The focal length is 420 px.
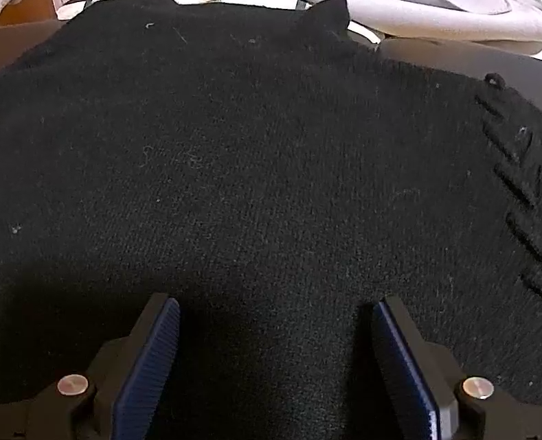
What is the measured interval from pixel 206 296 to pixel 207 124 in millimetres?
74

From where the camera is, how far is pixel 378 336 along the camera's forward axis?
0.341 ft

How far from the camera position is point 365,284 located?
124 mm

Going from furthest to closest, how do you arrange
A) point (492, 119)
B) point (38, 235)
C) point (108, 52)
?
point (108, 52) → point (492, 119) → point (38, 235)

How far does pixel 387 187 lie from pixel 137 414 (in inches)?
4.31

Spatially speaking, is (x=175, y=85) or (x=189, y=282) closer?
(x=189, y=282)

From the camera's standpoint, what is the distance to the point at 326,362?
0.111 m

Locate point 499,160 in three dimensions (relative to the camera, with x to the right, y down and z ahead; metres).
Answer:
(0.092, -0.023, 0.153)

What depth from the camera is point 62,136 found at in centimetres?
16.7

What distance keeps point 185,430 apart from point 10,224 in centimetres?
10.1

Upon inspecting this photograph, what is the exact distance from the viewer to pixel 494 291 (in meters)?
0.120

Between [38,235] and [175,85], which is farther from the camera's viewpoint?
[175,85]

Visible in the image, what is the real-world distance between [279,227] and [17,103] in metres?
0.160

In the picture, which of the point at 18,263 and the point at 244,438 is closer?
the point at 244,438

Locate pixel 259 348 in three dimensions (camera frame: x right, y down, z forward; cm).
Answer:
(-0.3, 3.6, 11.4)

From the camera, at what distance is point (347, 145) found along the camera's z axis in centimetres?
15.8

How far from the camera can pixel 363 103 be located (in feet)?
0.573

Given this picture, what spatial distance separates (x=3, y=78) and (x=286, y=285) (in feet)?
0.667

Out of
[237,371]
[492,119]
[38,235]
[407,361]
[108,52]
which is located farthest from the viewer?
[108,52]

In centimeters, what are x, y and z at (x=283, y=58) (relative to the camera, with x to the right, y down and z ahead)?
(0.6, -7.7, 19.4)

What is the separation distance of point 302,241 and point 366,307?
0.096 ft

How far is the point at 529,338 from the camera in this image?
110 millimetres

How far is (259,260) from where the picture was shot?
0.130 m
